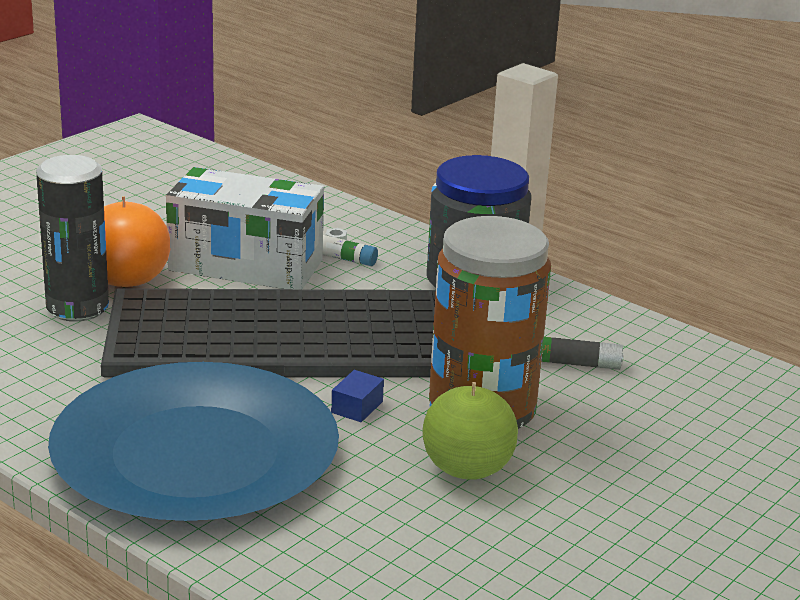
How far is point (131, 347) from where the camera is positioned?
121.9 centimetres

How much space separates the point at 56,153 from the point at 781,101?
284.4 cm

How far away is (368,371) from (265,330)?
9.7 cm

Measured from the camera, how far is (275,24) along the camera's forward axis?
444.2 centimetres

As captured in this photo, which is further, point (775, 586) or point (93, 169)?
point (93, 169)

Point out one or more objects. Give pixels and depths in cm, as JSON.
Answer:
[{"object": "plate", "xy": [193, 441], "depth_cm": 112.6}, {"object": "jar", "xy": [491, 310], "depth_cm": 110.1}]

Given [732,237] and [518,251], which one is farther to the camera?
[732,237]

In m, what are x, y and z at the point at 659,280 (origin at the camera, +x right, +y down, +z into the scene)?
(0.529, -0.040, 3.087)

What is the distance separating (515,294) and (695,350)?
261 mm

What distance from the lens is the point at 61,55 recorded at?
300.5cm

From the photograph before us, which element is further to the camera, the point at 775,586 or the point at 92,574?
the point at 92,574

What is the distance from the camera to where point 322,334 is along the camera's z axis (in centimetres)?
125.2

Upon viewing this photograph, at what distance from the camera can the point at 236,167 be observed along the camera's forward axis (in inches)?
62.70

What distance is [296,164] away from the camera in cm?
353.0

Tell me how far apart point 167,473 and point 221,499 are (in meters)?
0.06

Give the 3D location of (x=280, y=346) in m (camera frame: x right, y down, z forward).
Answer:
(-0.098, 0.038, 1.237)

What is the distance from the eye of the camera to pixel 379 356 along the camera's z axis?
48.34 inches

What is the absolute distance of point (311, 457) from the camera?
109.8cm
